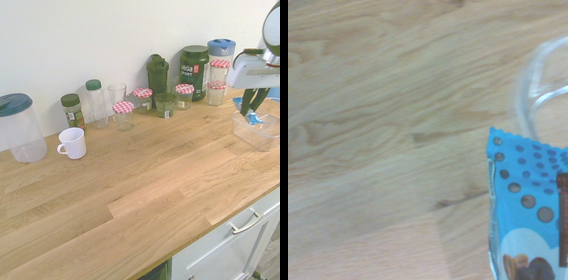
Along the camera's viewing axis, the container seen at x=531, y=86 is 12.6 inches out.
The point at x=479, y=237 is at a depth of 11.8 inches.
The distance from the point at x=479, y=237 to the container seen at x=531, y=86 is 4.9 inches.
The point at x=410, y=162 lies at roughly 12.4 inches from the camera.
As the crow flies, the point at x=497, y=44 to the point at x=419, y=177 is 4.8 inches.
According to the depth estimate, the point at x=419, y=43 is 12.9 inches from the camera.
